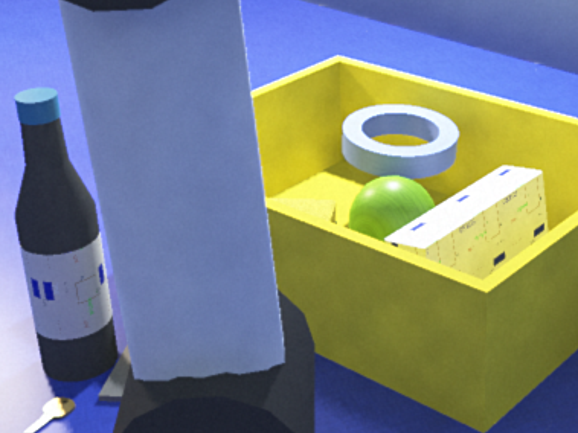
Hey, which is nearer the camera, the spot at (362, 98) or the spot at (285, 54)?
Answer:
the spot at (362, 98)
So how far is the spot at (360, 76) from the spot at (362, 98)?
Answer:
2.4 cm
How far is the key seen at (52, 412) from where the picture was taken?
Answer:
85.1 cm
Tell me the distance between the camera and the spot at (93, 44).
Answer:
48.0 cm
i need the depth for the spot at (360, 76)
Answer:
115.1 cm
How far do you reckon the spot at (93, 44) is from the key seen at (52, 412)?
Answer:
44.2 cm
